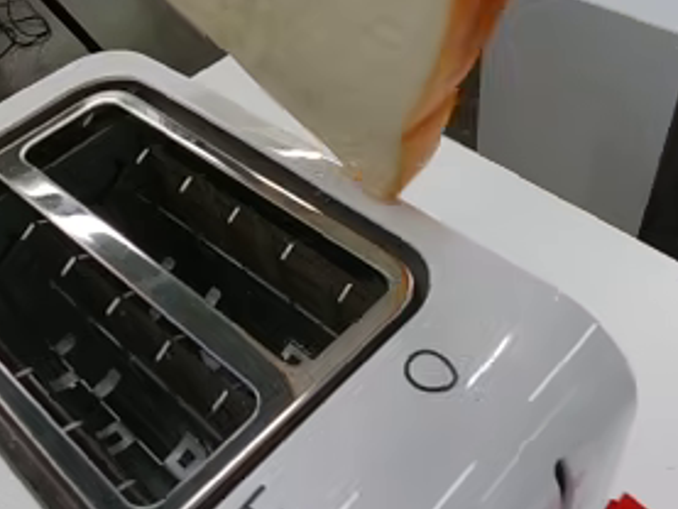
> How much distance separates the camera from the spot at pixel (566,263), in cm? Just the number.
49.4
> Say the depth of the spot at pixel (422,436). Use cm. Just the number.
17.0
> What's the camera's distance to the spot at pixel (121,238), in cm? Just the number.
22.6
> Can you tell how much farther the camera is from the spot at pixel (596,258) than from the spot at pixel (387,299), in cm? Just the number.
29.7
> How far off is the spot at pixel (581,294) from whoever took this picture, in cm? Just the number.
47.6
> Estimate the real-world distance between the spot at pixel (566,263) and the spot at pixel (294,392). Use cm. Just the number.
35.3
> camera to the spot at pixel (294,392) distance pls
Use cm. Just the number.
18.1
